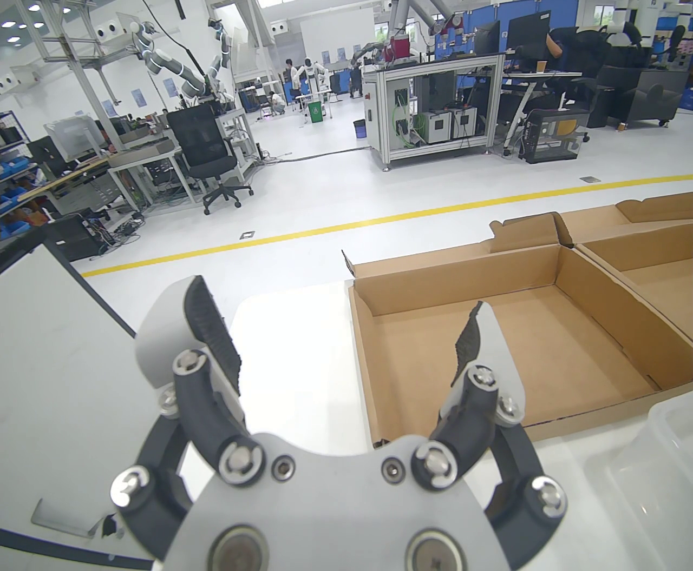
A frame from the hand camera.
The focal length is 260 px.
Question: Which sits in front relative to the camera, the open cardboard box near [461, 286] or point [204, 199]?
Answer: the open cardboard box near [461, 286]

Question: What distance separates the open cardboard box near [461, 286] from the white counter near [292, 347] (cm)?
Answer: Estimated: 27.4 cm.

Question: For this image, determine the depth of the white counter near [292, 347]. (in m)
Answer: Approximately 0.395 m.

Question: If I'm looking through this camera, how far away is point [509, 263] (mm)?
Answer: The depth is 377 mm.

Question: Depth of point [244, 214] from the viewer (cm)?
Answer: It's about 266.3 cm away.

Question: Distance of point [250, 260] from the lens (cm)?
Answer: Around 197.8 cm.

